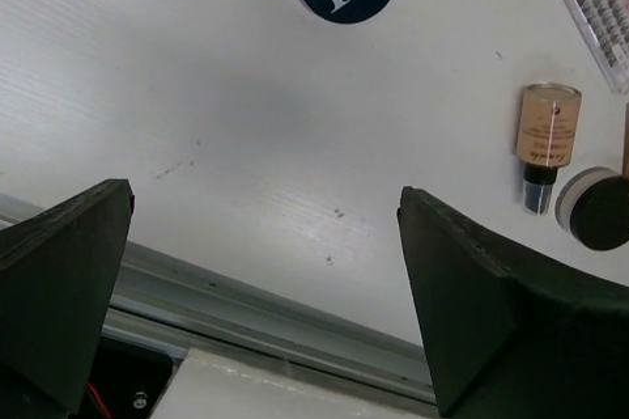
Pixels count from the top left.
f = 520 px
Between the bottle located at <551, 106> and the compact located at <603, 210>, the end-of-arm tool is nearest to the bottle.
